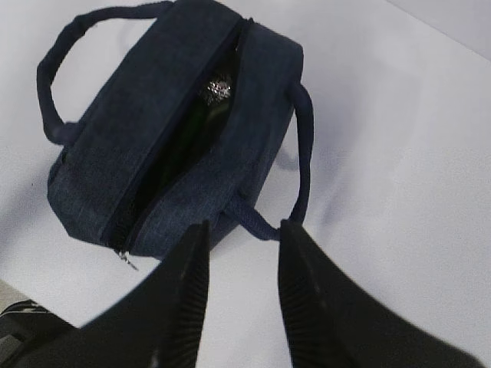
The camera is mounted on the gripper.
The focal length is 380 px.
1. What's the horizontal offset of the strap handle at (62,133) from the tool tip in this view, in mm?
125 mm to the left
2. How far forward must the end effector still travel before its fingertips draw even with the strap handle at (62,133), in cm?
15.8 cm
